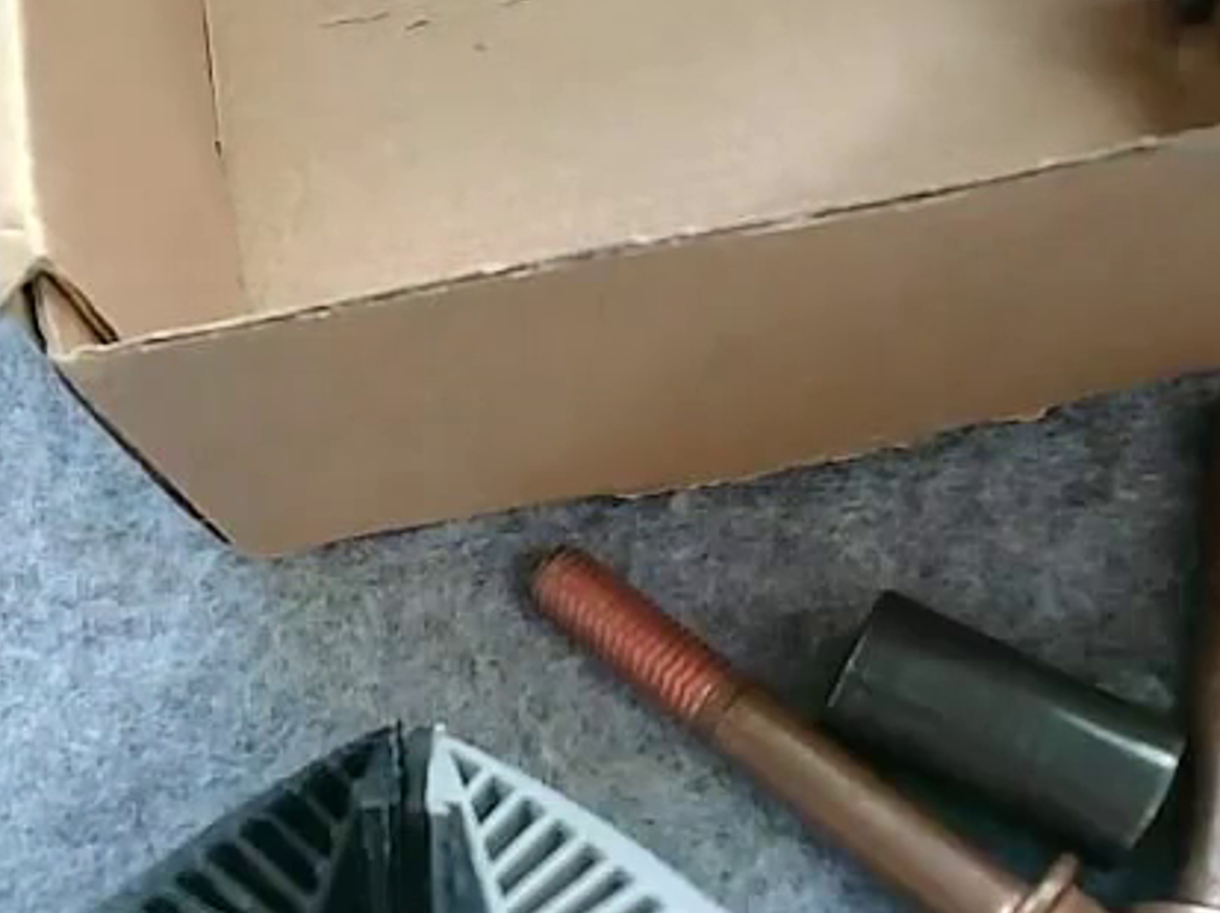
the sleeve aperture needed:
0.6 inches
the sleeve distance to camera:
5.3 inches
